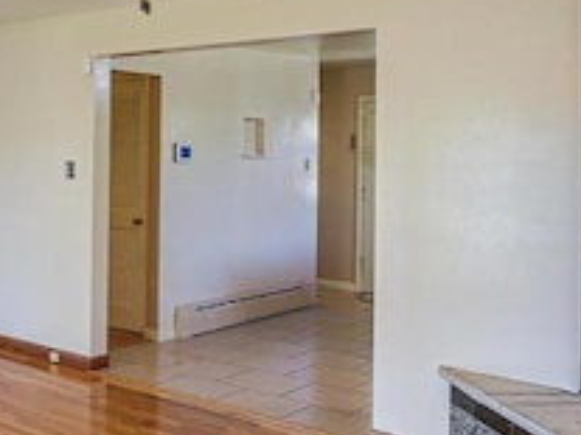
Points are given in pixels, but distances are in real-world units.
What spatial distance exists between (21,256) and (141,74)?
1.68m

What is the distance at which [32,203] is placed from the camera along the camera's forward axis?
5.84m

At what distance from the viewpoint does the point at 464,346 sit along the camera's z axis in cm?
430

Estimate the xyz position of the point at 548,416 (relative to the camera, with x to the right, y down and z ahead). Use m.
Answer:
(0.91, 0.74, 3.68)

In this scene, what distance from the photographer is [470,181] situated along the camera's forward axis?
4.23 m

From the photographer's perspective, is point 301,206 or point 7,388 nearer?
point 7,388

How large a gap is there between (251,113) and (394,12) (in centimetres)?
337

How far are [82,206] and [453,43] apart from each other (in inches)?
101

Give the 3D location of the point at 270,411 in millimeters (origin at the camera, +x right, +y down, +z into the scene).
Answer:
(-141, 1070, 5028)

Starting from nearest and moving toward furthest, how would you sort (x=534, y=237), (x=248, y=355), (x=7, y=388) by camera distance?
(x=534, y=237)
(x=7, y=388)
(x=248, y=355)

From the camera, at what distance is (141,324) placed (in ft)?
22.1

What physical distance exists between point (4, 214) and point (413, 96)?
3.15 meters

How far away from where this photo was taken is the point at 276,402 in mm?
5201

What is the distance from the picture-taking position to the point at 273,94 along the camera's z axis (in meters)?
7.91

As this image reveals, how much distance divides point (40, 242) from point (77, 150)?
738mm

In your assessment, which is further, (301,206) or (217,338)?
(301,206)

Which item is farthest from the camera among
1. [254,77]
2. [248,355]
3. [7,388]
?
[254,77]

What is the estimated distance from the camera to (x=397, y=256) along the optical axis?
443 cm

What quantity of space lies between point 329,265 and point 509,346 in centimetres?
548

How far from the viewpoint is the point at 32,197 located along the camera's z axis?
584 centimetres

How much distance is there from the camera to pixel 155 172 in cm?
657

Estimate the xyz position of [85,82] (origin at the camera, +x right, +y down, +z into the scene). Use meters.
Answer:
(-1.33, -0.88, 5.51)

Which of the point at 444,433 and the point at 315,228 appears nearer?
the point at 444,433
